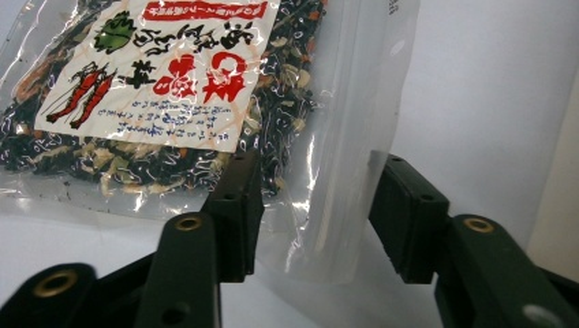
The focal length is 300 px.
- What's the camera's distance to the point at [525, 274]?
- around 5.3 centimetres
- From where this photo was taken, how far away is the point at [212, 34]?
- around 16.5 centimetres
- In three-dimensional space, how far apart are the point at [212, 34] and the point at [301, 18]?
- around 5.0 centimetres
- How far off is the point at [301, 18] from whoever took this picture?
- around 16.6 centimetres
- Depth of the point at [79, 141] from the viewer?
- around 15.1 centimetres
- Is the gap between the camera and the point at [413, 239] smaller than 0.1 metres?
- yes
